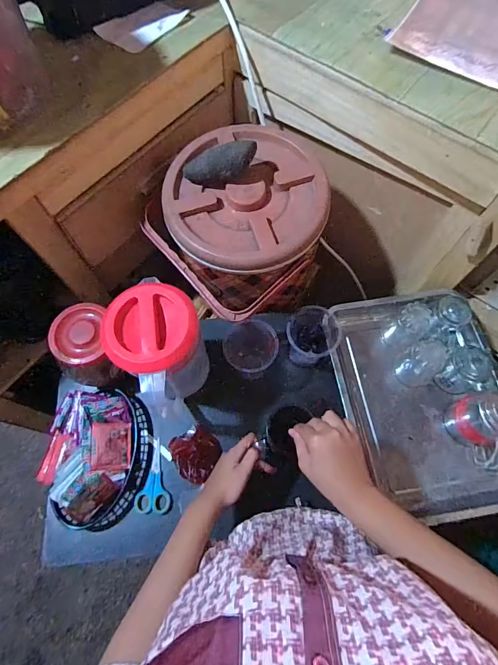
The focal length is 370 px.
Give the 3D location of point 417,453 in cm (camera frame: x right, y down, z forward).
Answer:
(29.0, 20.6, 64.0)

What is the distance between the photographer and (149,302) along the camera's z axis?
50.5 cm

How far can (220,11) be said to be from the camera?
24.48 inches

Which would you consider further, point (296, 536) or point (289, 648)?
point (296, 536)

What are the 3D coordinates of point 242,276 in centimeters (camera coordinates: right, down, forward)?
(-1.1, -9.3, 60.8)

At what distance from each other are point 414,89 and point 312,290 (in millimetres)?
451

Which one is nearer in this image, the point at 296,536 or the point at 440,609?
the point at 440,609

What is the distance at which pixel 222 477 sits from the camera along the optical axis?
53.4 centimetres

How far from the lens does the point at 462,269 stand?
682mm

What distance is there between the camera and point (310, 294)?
2.957 ft

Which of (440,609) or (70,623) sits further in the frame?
(70,623)

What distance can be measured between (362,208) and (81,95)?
1.814ft

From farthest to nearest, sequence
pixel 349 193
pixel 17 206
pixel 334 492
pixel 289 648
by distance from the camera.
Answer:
1. pixel 349 193
2. pixel 17 206
3. pixel 334 492
4. pixel 289 648

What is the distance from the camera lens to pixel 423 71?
1.851ft

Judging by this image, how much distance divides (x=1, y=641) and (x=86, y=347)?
44.28 inches

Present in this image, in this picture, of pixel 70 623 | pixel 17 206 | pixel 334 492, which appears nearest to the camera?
pixel 334 492

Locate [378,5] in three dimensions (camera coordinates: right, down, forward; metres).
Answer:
(0.226, -0.572, 0.628)

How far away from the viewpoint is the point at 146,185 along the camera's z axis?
661 mm

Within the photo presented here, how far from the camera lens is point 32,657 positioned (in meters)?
1.10

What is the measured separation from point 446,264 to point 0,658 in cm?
158.7

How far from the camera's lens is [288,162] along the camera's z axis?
24.20 inches

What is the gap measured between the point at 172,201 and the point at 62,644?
4.235 feet

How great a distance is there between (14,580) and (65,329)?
1.08m
